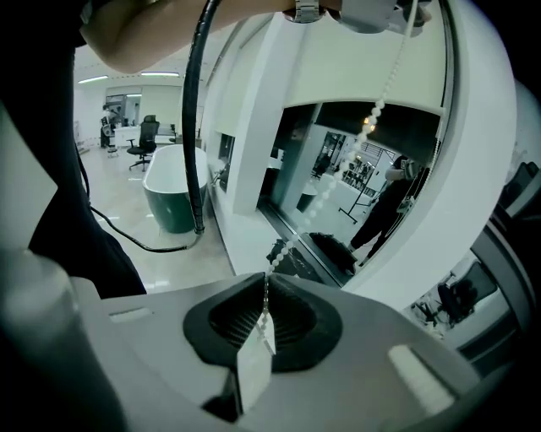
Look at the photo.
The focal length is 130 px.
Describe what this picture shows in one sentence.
A wide-angle view from a gripper shows a beaded chain running up beside a window with a pale blind, with a bathtub and an office chair in the bright room behind and a person reflected in the glass.
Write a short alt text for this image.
Gripper at a beaded blind chain by a window
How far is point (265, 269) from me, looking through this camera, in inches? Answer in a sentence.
The depth is 24.0 inches.
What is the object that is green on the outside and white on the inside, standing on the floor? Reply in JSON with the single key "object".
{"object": "bathtub"}
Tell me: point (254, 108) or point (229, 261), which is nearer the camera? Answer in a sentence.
Point (254, 108) is closer.
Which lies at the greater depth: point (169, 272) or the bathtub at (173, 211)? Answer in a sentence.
The bathtub at (173, 211) is deeper.
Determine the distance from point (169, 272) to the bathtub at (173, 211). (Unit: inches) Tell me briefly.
Straight line: 18.6 inches.
